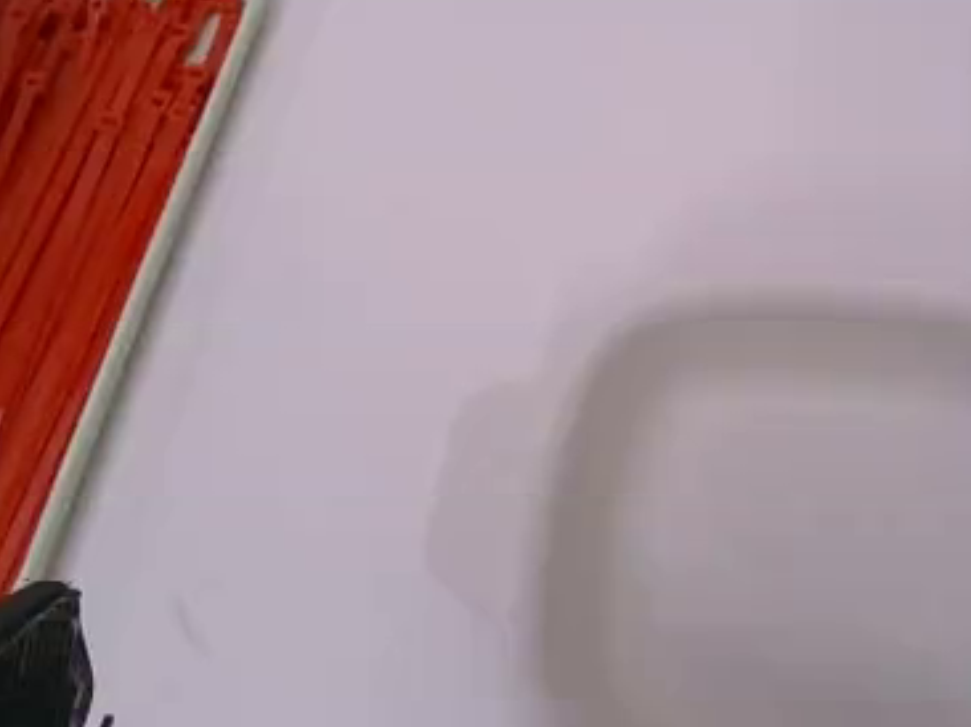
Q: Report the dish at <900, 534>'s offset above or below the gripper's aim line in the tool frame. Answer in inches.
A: 4.8 down
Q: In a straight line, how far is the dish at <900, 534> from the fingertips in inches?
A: 8.5
